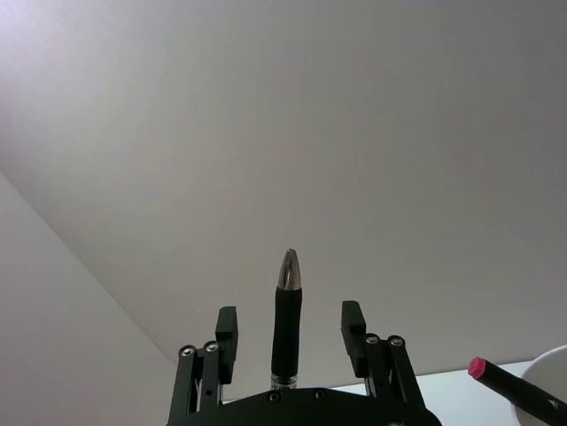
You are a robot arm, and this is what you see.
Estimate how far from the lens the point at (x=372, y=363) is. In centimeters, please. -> It's 14.0cm away.
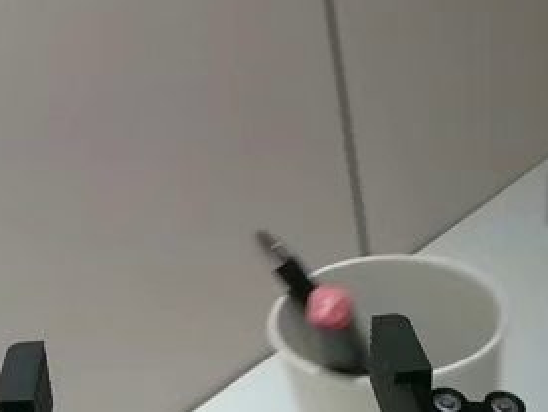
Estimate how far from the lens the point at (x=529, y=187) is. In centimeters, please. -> It's 66.0cm away.
